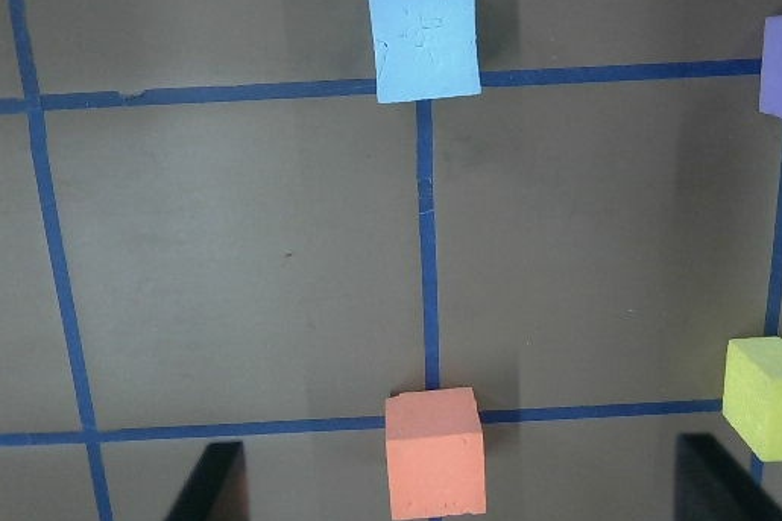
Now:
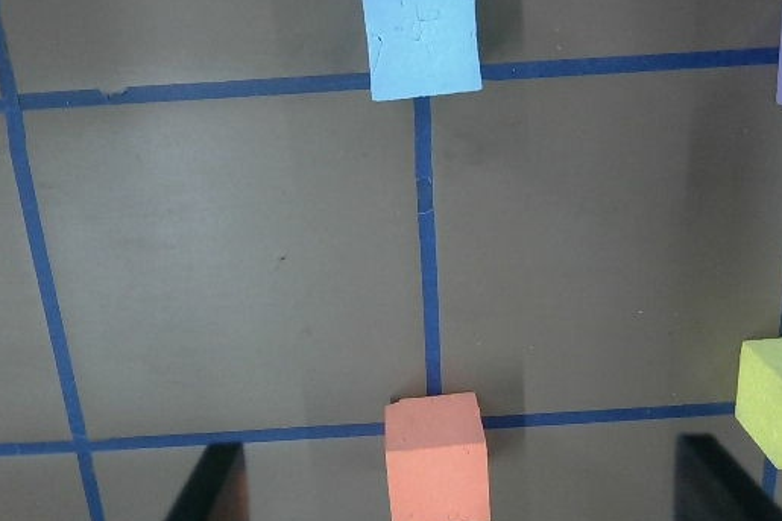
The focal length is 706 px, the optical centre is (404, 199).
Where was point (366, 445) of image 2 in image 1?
[367, 437]
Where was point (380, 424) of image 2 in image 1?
[380, 417]
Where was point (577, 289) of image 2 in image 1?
[570, 287]
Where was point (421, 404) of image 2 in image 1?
[420, 398]
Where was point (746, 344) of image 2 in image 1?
[732, 342]
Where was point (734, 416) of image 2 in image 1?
[721, 412]
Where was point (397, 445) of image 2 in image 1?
[396, 437]
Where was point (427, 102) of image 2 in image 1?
[428, 106]
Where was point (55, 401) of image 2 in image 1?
[66, 392]
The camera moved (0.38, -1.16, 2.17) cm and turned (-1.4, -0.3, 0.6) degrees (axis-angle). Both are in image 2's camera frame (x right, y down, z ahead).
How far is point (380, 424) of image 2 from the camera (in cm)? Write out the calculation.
In image 1: (380, 417)
Lens distortion: small
Corrected for the turn = (380, 417) rotated by (1.4, 0.3, -0.6) degrees = (386, 398)
Parallax in y = 398 - 424 = -26 px
Pixels from centre = 398 - 199 = 199 px
Depth = (focal length * move down - pixels from centre * move ahead) / parallax = (706 * (-1.16) - 199 * 2.17) / (-26) = (-818.96 - 431.83) / (-26) = -1250.79 / (-26) = 48.1 cm
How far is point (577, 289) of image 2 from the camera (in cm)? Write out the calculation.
In image 1: (570, 287)
Lens distortion: small
Corrected for the turn = (570, 287) rotated by (1.4, 0.3, -0.6) degrees = (574, 268)
Parallax in y = 268 - 289 = -21 px
Pixels from centre = 268 - 199 = 69 px
Depth = (focal length * move down - pixels from centre * move ahead) / parallax = (706 * (-1.16) - 69 * 2.17) / (-21) = (-818.96 - 149.73) / (-21) = -968.69 / (-21) = 46.1 cm
